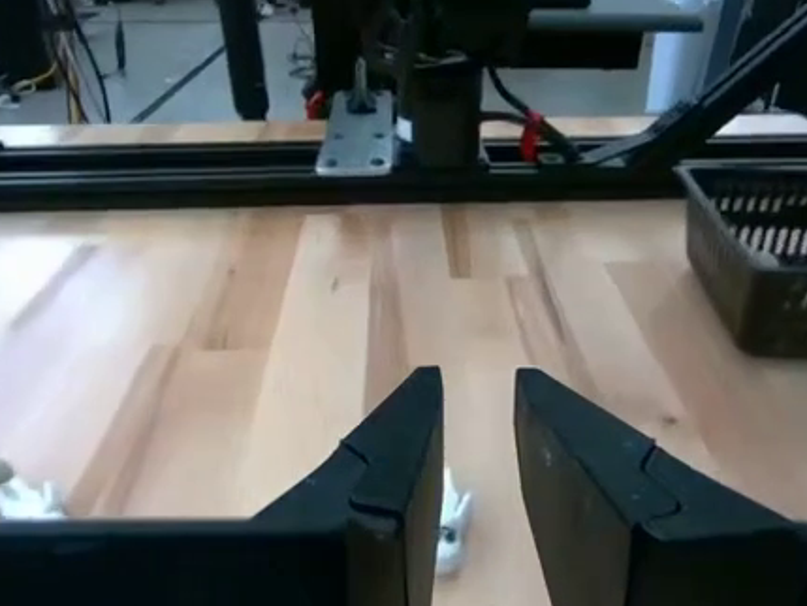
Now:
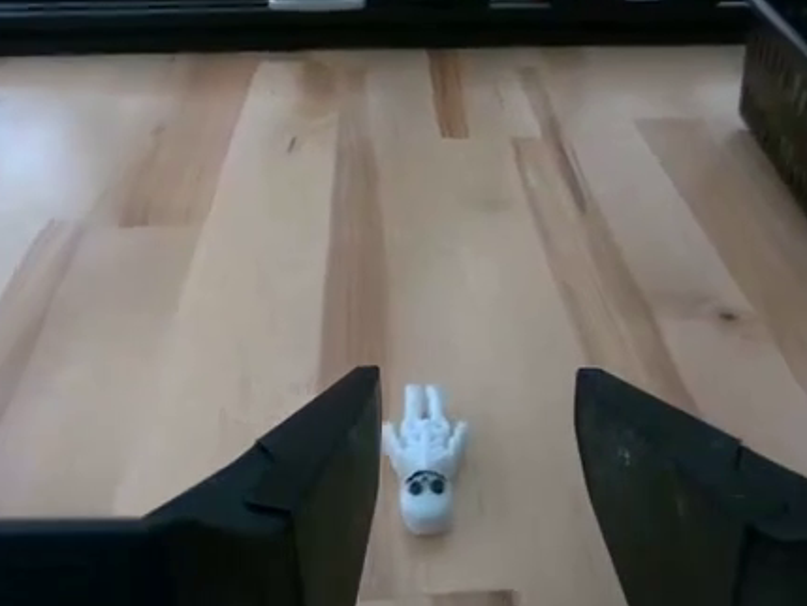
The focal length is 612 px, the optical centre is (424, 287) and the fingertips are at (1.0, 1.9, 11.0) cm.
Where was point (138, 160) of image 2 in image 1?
[216, 296]
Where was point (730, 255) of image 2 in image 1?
[674, 372]
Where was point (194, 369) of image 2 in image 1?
[270, 459]
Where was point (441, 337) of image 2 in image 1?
[452, 433]
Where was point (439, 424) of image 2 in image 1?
[451, 494]
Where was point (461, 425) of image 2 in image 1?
[467, 496]
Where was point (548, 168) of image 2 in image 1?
[534, 302]
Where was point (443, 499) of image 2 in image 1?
[453, 548]
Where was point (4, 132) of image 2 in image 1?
[110, 272]
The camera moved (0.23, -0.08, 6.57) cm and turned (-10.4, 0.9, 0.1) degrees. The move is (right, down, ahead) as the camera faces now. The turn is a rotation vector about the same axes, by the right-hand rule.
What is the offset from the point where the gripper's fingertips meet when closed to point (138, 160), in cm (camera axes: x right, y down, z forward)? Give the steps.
Same point in image 1: (216, 296)
Lens distortion: small
Corrected for the turn = (216, 296) rotated by (10.4, -0.9, -0.1) degrees = (202, 184)
Disparity in x = 202 − 138 = 64 px
Pixels from centre = 202 − 424 = -222 px
Depth = (focal length × move right − pixels from centre × move ahead) / disparity = (612 × 0.23 − (-222) × 6.57) / 64 = (140.76 − (-1458.54)) / 64 = 1599.3 / 64 = 25.0 cm
Right of the camera = (x − centre x) × depth / focal length = (138 − 424) × 25.0 / 612 = -11.7 cm
Down from the camera = (y − centre y) × depth / focal length = (160 − 287) × 25.0 / 612 = -5.2 cm
From the fingertips = (right, down, depth) − fingertips = (-11.7, -5.2, 25.0) − (1.0, 1.9, 11.0) = (-12.7, -7.1, 14.0) cm
Between the fingers? no
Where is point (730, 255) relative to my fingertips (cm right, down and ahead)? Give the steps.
Same point in image 1: (674, 372)
Lens distortion: small
Corrected for the turn = (674, 372) rotated by (10.4, -0.9, -0.1) degrees = (661, 260)
Disparity in x = 661 − 730 = -69 px
Pixels from centre = 661 − 424 = 237 px
Depth = (focal length × move right − pixels from centre × move ahead) / disparity = (612 × 0.23 − 237 × 6.57) / (-69) = (140.76 − 1557.09) / (-69) = -1416.33 / (-69) = 20.5 cm
Right of the camera = (x − centre x) × depth / focal length = (730 − 424) × 20.5 / 612 = 10.2 cm
Down from the camera = (y − centre y) × depth / focal length = (255 − 287) × 20.5 / 612 = -1.1 cm
From the fingertips = (right, down, depth) − fingertips = (10.2, -1.1, 20.5) − (1.0, 1.9, 11.0) = (9.2, -3.0, 9.5) cm
Between the fingers? no
